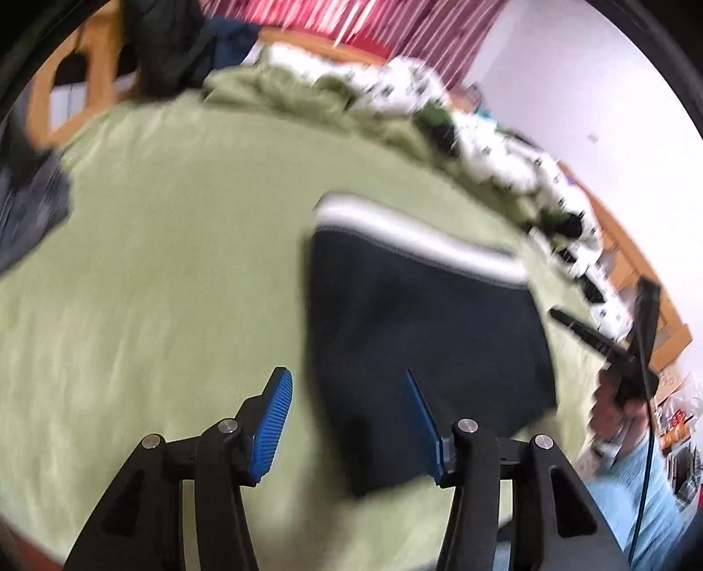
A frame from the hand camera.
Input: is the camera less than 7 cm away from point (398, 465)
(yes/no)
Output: No
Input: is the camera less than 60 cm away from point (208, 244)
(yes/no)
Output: Yes
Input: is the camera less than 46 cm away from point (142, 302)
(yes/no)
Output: Yes
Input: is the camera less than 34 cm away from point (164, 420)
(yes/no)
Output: Yes
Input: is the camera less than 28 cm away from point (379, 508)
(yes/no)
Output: Yes
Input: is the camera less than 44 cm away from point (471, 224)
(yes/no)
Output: No
